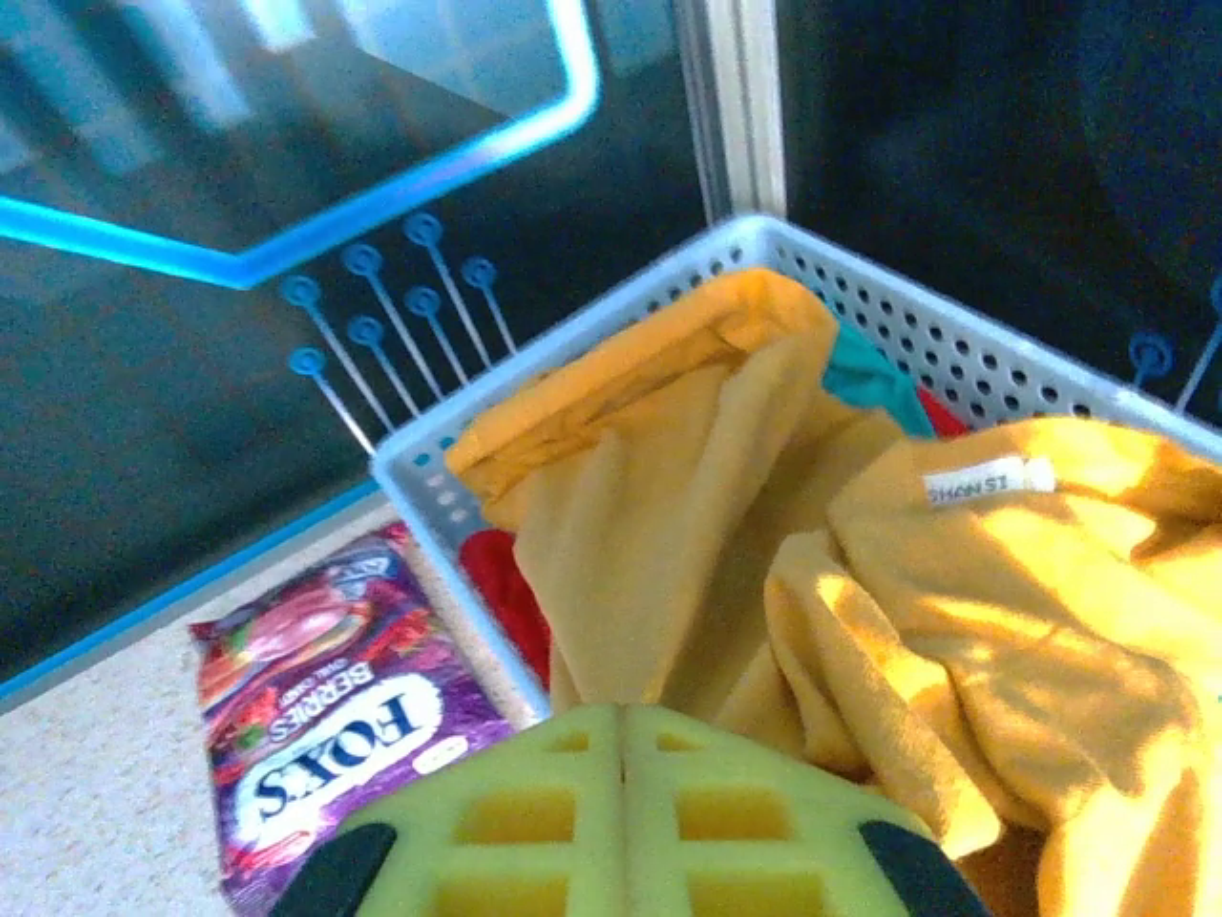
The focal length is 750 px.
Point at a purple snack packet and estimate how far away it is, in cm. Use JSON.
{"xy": [337, 688], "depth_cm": 34.3}
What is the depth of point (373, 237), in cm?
39.6
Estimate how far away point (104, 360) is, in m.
0.37
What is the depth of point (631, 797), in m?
0.07
